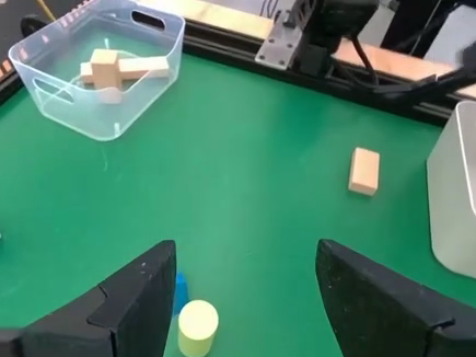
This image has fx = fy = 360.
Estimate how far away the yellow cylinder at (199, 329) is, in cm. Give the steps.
Actual size ≈ 2.7 cm
Opposite edges: (180, 329), (217, 329)
Apparent size = 217 - 180 = 37 px
Depth = focal length * actual size / apparent size = 360 * 2.7 / 37 = 26.3 cm
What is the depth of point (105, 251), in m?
0.348
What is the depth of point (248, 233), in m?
0.372
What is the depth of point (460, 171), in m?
0.342
